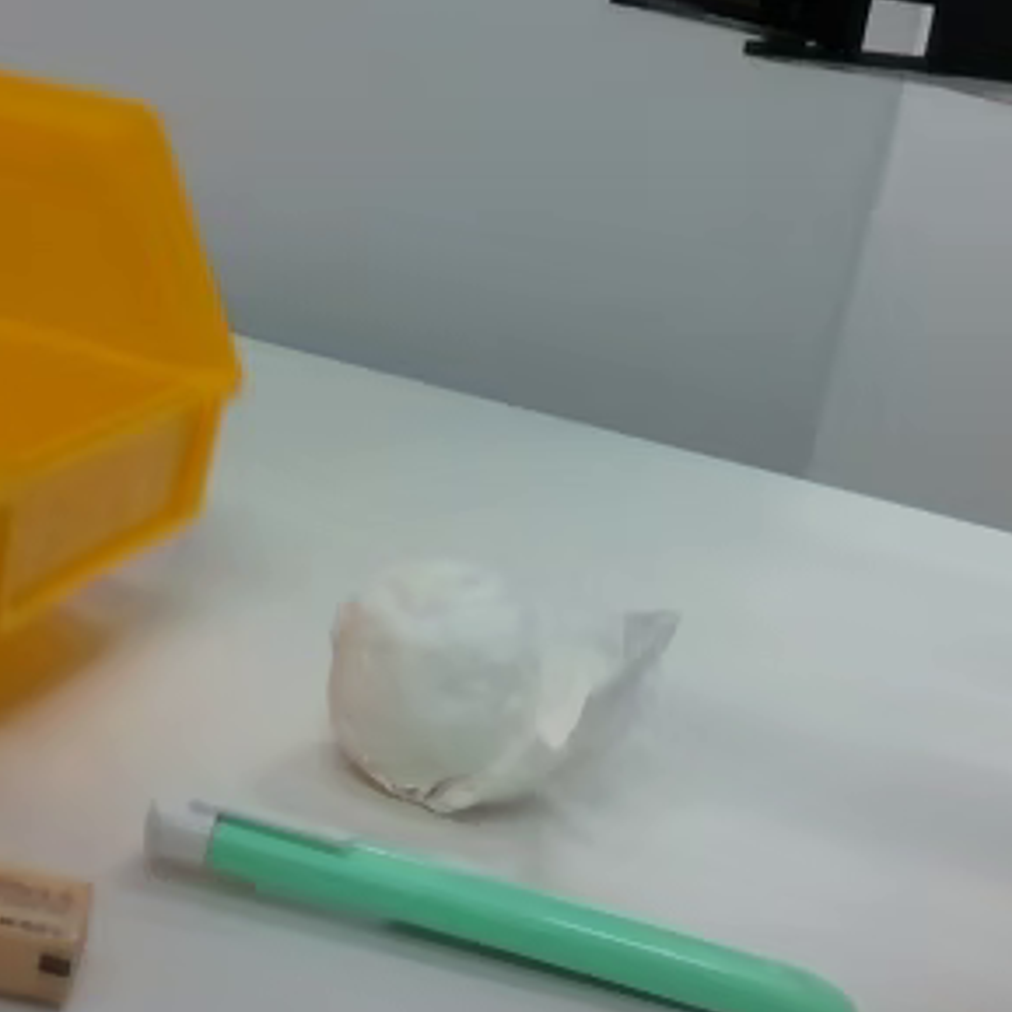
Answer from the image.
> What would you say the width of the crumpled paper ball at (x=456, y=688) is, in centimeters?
A gripper closing on the crumpled paper ball at (x=456, y=688) needs an opening of about 5.6 cm.
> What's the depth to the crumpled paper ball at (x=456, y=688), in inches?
The camera sees the crumpled paper ball at (x=456, y=688) at a depth of 16.5 in.
